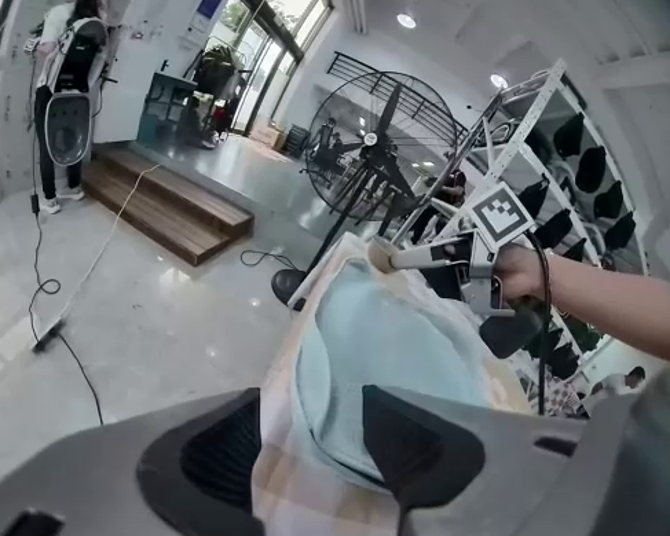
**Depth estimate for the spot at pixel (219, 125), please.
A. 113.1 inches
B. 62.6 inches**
A. 113.1 inches

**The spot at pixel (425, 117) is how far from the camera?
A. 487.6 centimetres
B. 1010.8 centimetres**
A. 487.6 centimetres

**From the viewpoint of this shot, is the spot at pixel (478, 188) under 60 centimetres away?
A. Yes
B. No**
B. No

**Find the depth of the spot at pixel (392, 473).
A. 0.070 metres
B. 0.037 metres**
A. 0.070 metres

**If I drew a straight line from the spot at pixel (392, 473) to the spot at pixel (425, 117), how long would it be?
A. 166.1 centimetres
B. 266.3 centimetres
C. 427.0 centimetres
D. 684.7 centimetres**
D. 684.7 centimetres

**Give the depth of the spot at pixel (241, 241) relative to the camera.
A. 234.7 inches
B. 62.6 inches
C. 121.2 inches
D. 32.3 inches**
B. 62.6 inches

